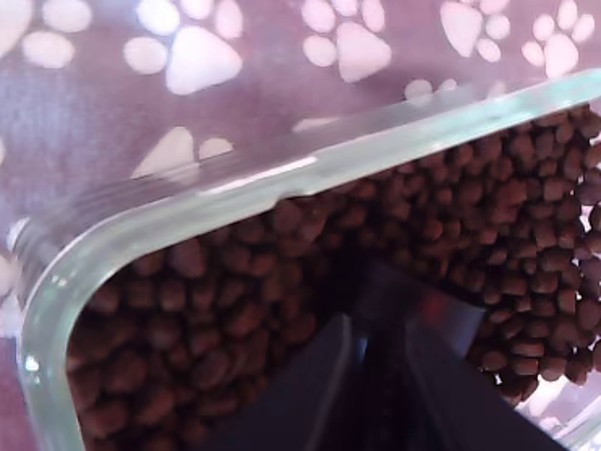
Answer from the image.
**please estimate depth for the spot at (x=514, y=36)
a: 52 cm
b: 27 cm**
b

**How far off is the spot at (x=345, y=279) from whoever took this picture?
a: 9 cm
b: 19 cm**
b

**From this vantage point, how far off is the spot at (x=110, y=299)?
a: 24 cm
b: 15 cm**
b

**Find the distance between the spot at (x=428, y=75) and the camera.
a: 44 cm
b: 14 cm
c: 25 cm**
c

